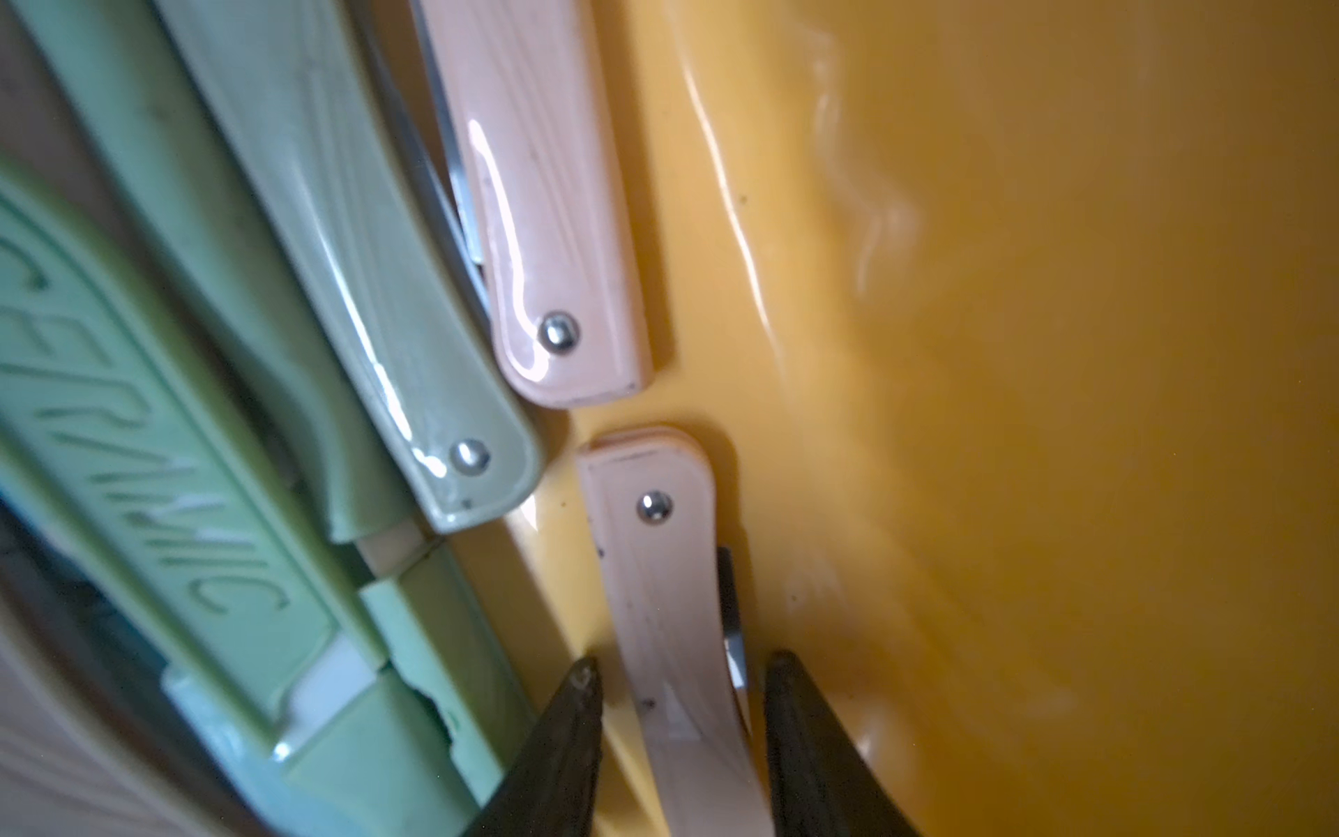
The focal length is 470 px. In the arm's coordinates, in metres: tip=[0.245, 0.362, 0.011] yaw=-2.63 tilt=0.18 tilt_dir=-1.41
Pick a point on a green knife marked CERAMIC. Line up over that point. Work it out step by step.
Green knife marked CERAMIC: pixel (272, 59)
Going straight down, the gripper lands at: (675, 683)
Gap right in the image ~ -0.047 m
Gap up in the image ~ 0.096 m
Image right, in the arm's axes = (cos(yaw), sin(yaw)) = (cos(-2.63), sin(-2.63)) = (-0.872, -0.490)
Image up, in the arm's axes = (-sin(yaw), cos(yaw)) = (0.490, -0.872)
Move = gap right * image right + gap up * image up = -0.047 * (-0.872, -0.490) + 0.096 * (0.490, -0.872) = (0.088, -0.061) m
New position = tip + move = (0.245, 0.362) + (0.088, -0.061) = (0.333, 0.301) m
Length of the move = sqrt(0.088**2 + (-0.061)**2) = 0.107 m
Already lined up (within 0.02 m)? 0.107 >= 0.02, so no
